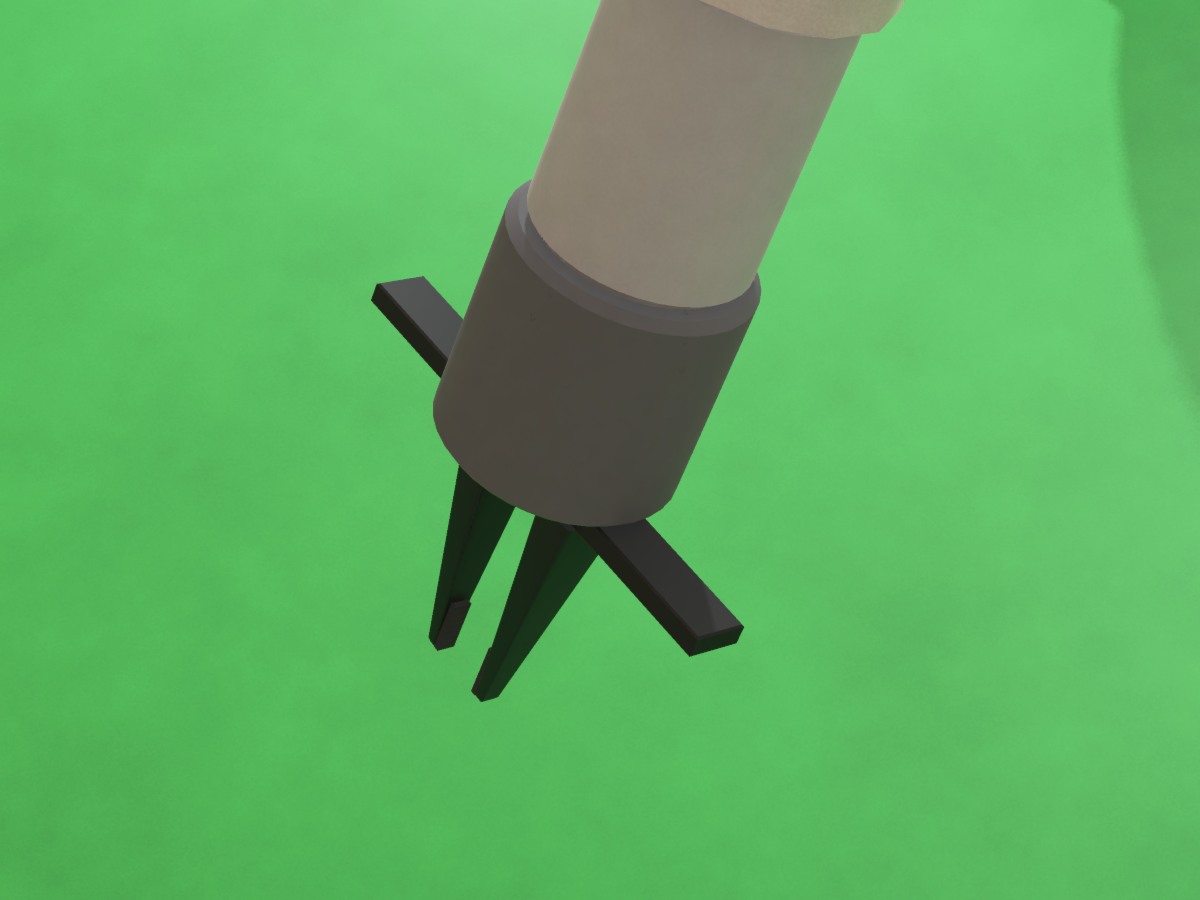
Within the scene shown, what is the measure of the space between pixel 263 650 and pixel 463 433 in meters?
0.248

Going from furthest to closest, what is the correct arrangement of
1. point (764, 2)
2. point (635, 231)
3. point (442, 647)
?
point (442, 647) > point (635, 231) > point (764, 2)

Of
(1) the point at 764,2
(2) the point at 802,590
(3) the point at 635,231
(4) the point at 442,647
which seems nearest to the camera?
(1) the point at 764,2

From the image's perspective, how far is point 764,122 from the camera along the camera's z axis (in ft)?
2.017

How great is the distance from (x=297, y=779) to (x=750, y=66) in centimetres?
34.2

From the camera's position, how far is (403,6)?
104.6 cm

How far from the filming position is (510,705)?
893 mm

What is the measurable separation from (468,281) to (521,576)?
293 mm

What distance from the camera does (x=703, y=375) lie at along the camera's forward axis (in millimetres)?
656

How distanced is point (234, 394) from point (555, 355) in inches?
12.71

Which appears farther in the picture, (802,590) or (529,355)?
(802,590)

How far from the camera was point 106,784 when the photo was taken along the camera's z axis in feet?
2.868

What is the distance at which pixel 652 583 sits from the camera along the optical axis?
0.667 meters

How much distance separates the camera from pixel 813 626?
2.992 feet

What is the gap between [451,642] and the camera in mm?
738

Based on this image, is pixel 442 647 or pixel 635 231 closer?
pixel 635 231

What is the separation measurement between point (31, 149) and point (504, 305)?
396mm

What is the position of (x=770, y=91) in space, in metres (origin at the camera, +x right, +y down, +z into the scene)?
(0.034, -0.072, 0.610)

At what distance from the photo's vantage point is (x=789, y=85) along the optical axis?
0.611 metres

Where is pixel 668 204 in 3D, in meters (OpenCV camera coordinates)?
(0.014, -0.050, 0.625)

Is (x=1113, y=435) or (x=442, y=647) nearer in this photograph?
(x=442, y=647)

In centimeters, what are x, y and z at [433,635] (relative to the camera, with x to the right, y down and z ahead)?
(-4.0, 4.5, 73.7)

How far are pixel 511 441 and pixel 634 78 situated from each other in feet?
0.298
